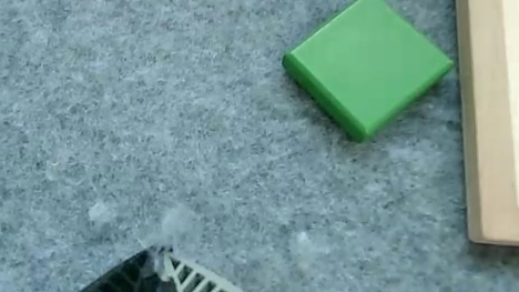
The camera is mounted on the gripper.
Operator: How wide do my fingers need to spread to hold the green square (inches)? Just the number.
Robot: 1.4
Operator: What distance is the green square from the camera at (inches)? Just the number.
Robot: 5.8
